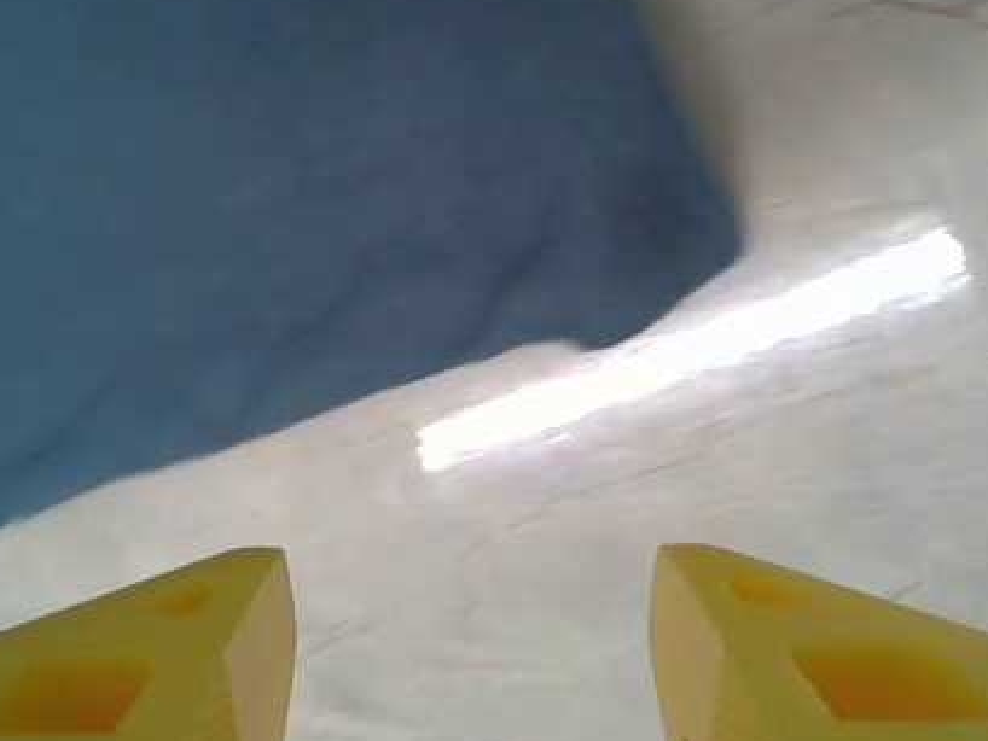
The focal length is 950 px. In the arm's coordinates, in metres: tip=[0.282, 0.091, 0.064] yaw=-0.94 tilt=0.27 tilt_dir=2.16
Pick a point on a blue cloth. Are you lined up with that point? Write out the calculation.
Blue cloth: at (177, 88)
Going straight down, the gripper lands at: (563, 319)
Gap right in the picture: about -0.058 m
Gap up in the picture: about 0.032 m
Picture right, in the arm's axes = (cos(yaw), sin(yaw)) = (cos(-0.94), sin(-0.94)) = (0.590, -0.808)
Picture up, in the arm's axes = (-sin(yaw), cos(yaw)) = (0.808, 0.590)
Move = gap right * picture right + gap up * picture up = -0.058 * (0.590, -0.808) + 0.032 * (0.808, 0.590) = (-0.008, 0.066) m
Goal = tip + move = (0.282, 0.091) + (-0.008, 0.066) = (0.274, 0.157) m
Length of the move = sqrt((-0.008)^2 + 0.066^2) = 0.066 m
Lined up (within 0.02 m)? 0.066 >= 0.02, so no
